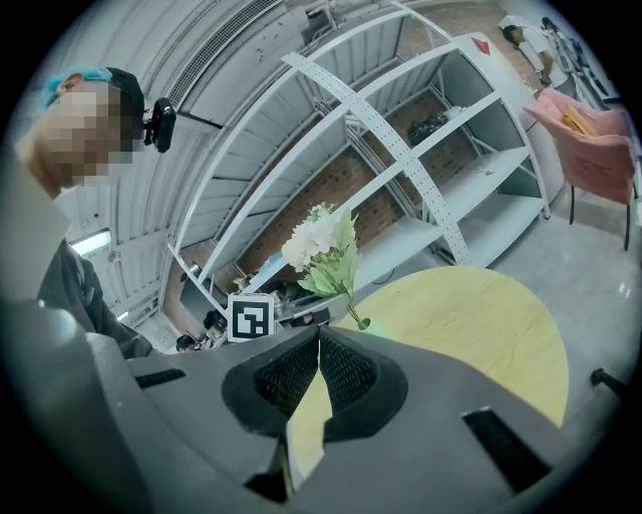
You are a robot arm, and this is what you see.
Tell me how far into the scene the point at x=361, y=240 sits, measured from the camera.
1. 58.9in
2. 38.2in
1
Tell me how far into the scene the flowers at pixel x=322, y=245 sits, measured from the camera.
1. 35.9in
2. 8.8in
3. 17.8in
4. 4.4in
2
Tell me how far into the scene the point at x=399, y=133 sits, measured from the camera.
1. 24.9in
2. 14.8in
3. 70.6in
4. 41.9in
4
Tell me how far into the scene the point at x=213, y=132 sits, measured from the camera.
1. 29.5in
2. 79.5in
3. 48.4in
3
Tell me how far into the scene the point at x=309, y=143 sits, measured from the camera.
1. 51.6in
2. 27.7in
2
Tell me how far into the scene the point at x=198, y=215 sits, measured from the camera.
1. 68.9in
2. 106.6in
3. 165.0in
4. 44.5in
4
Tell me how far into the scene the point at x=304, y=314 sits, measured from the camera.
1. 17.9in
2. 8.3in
2
